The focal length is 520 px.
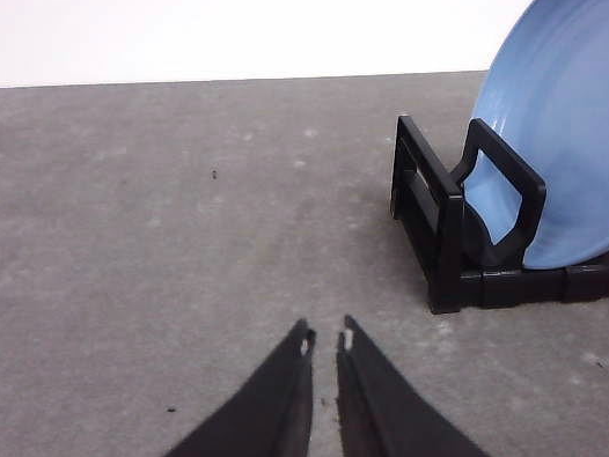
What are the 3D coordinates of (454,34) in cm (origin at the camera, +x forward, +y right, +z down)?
(69.9, 20.4, -26.4)

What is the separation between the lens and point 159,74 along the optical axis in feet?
2.321

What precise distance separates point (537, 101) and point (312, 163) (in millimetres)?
202

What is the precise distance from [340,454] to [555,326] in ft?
0.489

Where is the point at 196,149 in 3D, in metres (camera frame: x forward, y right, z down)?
(0.522, -0.107, -0.078)

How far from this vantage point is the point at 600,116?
30.6cm

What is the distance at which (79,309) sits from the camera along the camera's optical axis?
1.063ft

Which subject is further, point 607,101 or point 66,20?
point 66,20

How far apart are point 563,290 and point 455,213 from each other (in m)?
0.093

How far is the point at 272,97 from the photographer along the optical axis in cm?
65.1

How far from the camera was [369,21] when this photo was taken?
2.245 feet

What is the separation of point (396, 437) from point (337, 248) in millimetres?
294

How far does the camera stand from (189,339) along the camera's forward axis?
0.983ft

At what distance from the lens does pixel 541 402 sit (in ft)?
0.842

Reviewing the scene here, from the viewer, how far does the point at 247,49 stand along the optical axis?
0.695 meters

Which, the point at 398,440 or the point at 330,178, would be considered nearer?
the point at 398,440

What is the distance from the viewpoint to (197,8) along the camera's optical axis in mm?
665

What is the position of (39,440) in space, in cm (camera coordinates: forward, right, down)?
(24.9, -12.0, 9.6)

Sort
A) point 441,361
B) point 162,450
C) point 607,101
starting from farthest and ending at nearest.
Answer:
point 607,101, point 441,361, point 162,450

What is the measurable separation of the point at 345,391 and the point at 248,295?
229 millimetres

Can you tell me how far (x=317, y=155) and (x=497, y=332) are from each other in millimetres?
261

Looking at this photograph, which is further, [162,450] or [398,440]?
[162,450]

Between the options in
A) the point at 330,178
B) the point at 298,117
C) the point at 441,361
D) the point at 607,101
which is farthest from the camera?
the point at 298,117
